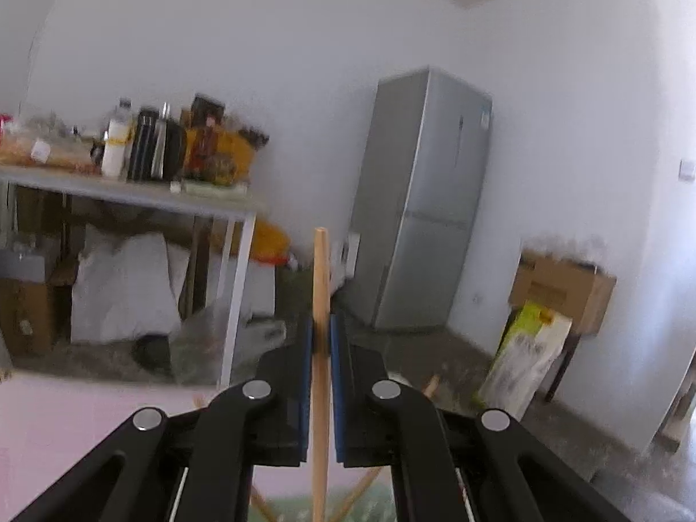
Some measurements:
Operator: Find the true width of the grey fridge at pixel [418, 227]. [feet]
Robot: 2.7
Operator: Determine whether the cluttered white shelf table at pixel [121, 193] or the grey fridge at pixel [418, 227] is closer to the camera.
Robot: cluttered white shelf table
Operator: Estimate how far the grey fridge at pixel [418, 227] lies from the cluttered white shelf table at pixel [121, 193] in the physical scene. [feet]
Robot: 5.2
